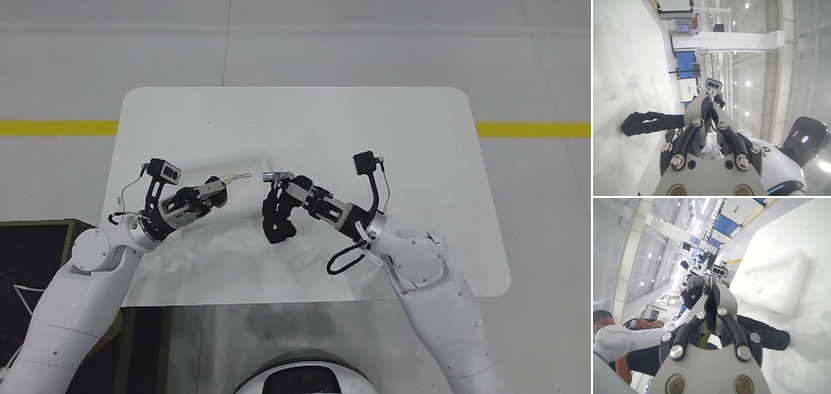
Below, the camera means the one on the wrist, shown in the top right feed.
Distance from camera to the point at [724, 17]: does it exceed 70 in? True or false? True.
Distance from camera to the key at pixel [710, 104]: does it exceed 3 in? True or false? True.
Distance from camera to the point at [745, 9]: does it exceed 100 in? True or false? True.
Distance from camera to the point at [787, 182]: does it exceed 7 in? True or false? True.
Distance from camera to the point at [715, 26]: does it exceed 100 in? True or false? True.
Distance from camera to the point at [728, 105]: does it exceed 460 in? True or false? False.
